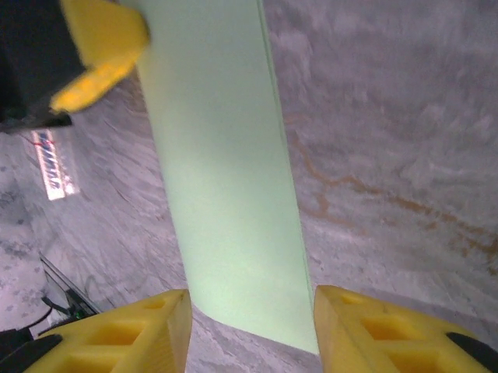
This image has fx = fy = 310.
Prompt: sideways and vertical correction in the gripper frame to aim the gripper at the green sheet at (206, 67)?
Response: Shift 2.1 centimeters to the left and 6.2 centimeters up.

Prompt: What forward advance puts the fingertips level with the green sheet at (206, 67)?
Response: I'd say 7.9 centimeters.

